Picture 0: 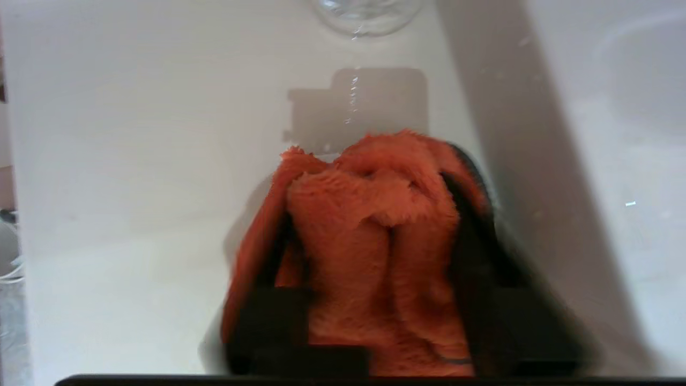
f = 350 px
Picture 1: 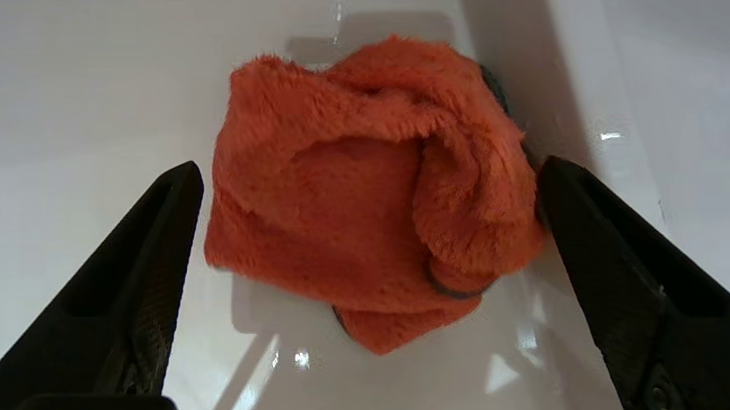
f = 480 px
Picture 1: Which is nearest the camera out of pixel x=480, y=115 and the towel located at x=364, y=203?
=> Pixel x=480, y=115
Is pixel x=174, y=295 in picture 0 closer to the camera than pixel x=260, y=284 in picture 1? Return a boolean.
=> True
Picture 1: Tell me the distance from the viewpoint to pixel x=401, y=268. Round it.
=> Approx. 17 cm
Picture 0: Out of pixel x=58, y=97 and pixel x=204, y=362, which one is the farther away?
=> Pixel x=58, y=97
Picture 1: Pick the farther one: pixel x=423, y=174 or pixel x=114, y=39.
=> Pixel x=114, y=39
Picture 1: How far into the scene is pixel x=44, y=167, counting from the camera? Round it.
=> Approx. 20 cm
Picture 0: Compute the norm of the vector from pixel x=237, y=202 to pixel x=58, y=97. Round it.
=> Approx. 12 cm
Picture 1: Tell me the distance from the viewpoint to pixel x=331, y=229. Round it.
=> Approx. 17 cm
